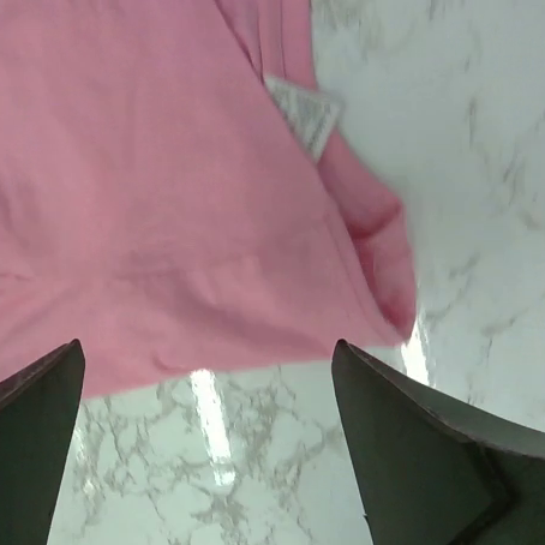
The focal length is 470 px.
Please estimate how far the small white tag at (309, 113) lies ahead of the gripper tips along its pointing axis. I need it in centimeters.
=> 13.7 cm
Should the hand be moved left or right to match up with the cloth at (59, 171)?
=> left
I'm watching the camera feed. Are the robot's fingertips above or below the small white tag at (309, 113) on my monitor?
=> below
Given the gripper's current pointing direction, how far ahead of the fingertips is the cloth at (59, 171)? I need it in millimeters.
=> 151 mm
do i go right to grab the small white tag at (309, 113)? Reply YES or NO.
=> YES
